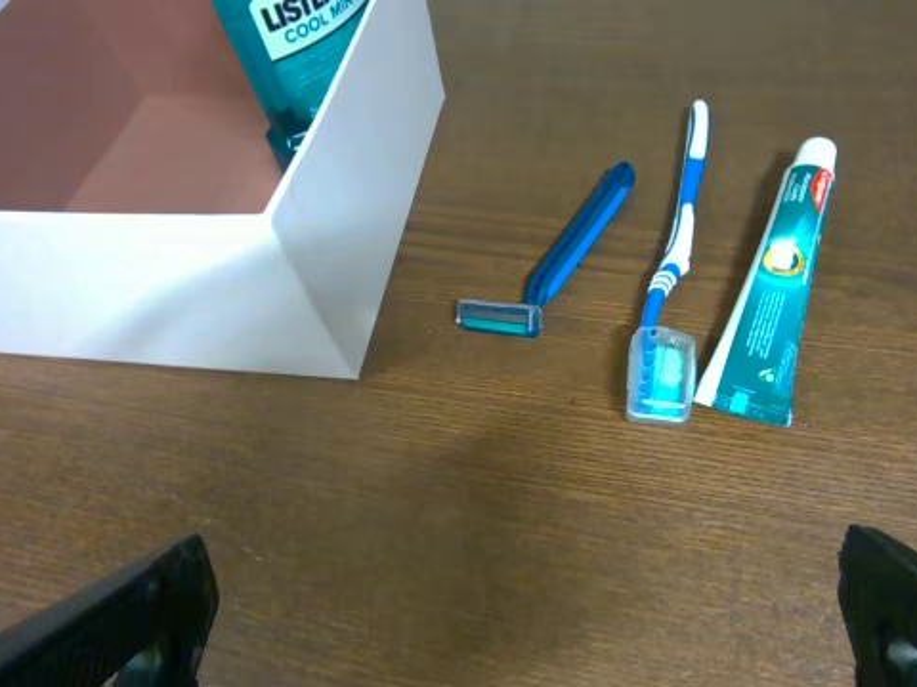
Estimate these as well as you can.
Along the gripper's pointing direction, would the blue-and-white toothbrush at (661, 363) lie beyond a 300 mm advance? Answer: No.
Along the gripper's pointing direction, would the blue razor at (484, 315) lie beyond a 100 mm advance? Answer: Yes.
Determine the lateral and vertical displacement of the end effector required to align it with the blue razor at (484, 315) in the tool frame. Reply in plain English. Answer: To center the blue razor at (484, 315) on the tool axis, the gripper moves 12 mm left and 28 mm down.
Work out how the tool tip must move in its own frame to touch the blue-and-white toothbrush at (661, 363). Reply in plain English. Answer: Using the gripper's own axes, the move from the fingertips to the blue-and-white toothbrush at (661, 363) is 56 mm right, 33 mm down and 137 mm forward.
